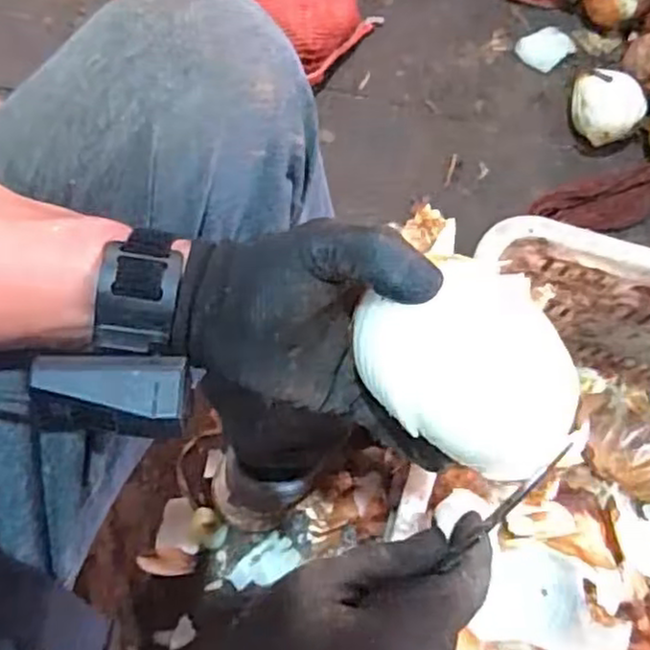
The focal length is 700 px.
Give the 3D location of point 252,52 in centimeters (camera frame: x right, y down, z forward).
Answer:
(-3.7, -13.8, 34.6)

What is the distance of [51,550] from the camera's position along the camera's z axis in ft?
1.25

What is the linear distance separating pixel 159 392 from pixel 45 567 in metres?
0.14

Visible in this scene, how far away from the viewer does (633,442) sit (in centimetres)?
61.6

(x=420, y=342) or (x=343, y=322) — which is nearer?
(x=420, y=342)

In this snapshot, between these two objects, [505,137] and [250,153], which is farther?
[505,137]

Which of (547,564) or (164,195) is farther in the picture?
(547,564)

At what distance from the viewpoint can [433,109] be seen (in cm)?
88.5

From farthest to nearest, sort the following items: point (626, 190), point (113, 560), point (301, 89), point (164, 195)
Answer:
point (626, 190)
point (113, 560)
point (301, 89)
point (164, 195)

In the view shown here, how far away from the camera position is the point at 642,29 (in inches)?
33.78

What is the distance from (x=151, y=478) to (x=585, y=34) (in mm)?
777

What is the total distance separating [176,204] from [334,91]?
58.7cm

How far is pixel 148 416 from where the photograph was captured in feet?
1.01

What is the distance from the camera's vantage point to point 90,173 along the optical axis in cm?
34.7

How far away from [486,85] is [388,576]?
760 millimetres

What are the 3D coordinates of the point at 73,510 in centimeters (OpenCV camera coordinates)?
(-13.6, 10.0, 38.6)

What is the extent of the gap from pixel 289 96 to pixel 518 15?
2.215ft

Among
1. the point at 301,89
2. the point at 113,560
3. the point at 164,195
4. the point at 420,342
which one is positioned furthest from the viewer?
the point at 113,560

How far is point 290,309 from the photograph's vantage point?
0.32 metres

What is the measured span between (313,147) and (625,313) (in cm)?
32.7

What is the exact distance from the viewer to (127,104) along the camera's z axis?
337 mm

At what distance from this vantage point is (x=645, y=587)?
0.50m

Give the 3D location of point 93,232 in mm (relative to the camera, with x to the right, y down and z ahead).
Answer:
(-108, -43, 325)
